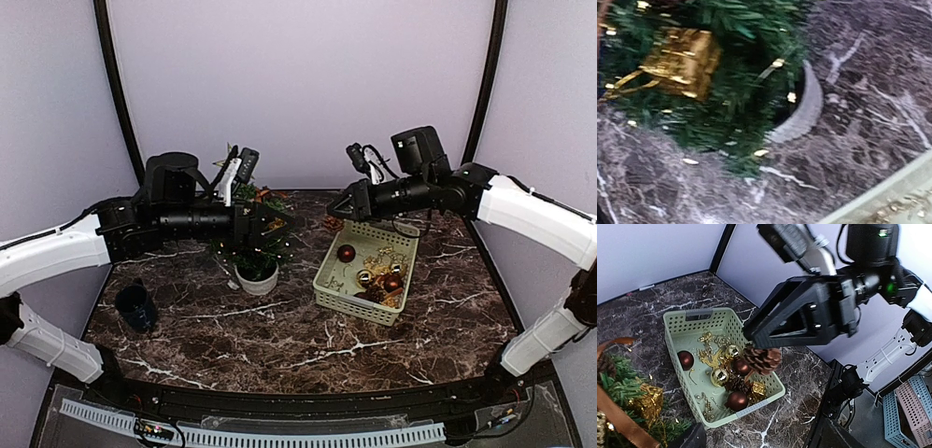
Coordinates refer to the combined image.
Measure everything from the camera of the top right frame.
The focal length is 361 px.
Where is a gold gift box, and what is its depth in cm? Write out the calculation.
Position in the image: (675, 61)
Edges: (652, 49), (713, 70)
Apparent size = √((713 − 652)² + (70 − 49)²) = 65 px
Real size ≈ 3.5 cm
Distance from the camera = focal length × real size ÷ apparent size = 361 × 3.5 ÷ 65 = 19.4 cm
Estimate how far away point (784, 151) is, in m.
0.39
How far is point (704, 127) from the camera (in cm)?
24.1
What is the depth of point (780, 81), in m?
0.24
